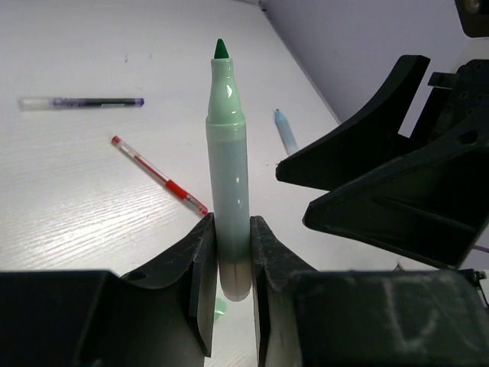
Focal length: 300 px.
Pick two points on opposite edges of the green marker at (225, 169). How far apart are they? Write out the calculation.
True size ≈ 1.3 cm
Opposite edges: (210, 170), (246, 169)
Size in the image = √((246 − 210)² + (170 − 169)²) = 36 px
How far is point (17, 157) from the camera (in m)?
0.295
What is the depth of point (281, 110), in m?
0.605
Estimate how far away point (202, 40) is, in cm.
56.4
